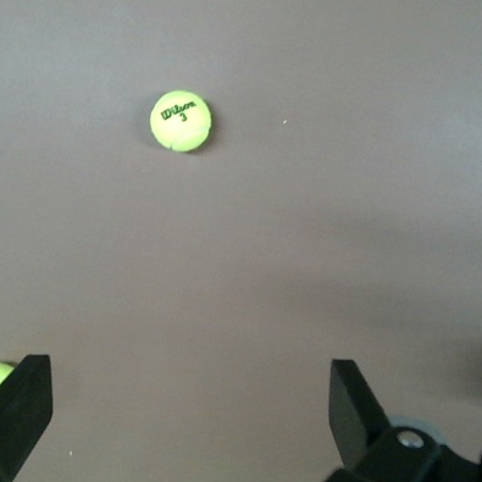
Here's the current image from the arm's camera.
What's the distance between the gripper's fingertips and the ball at x=181, y=118? Measure in cm.
About 39.0 centimetres
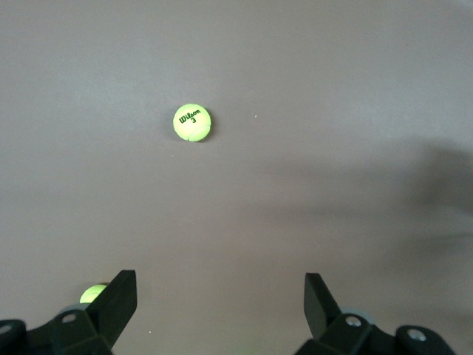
What's the distance between the gripper's fingertips and the ball at x=191, y=121? Measure in cm.
About 38.7 centimetres
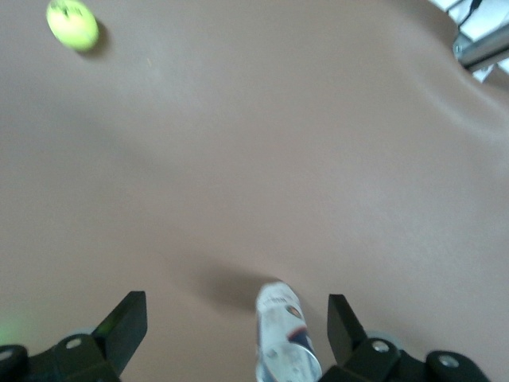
What's the distance between the gripper's fingertips and the can at x=287, y=358? Measure in cm.
About 23.9 centimetres
